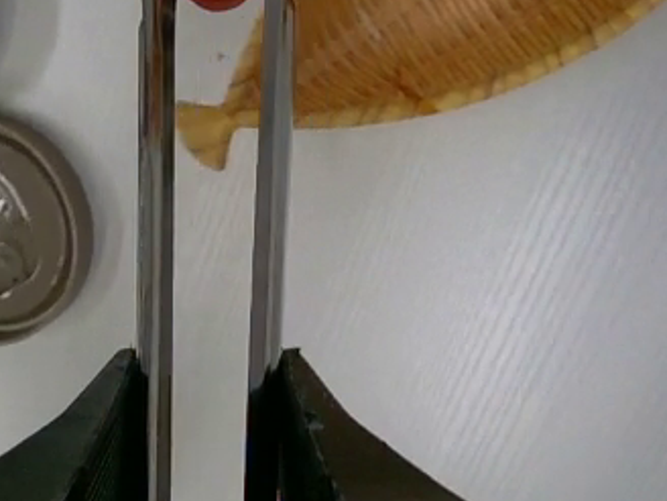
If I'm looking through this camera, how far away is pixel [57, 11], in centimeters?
35.5 centimeters
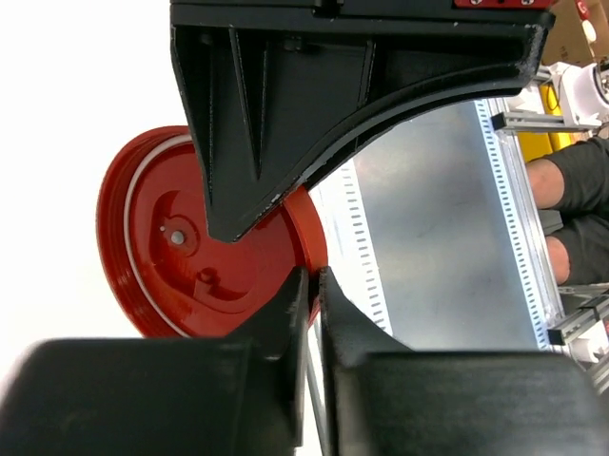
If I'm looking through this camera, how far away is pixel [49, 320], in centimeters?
31.0 centimeters
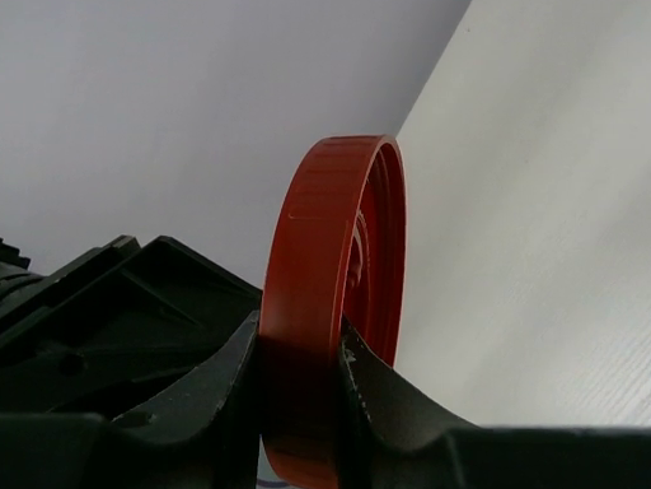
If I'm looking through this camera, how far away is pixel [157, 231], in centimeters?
79.7 centimeters
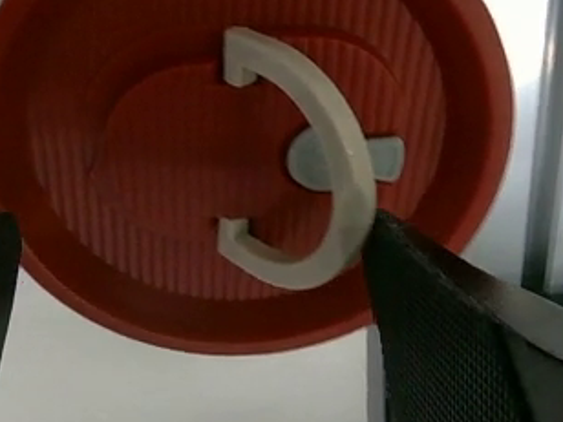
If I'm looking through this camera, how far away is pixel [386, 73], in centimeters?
14.6 centimeters
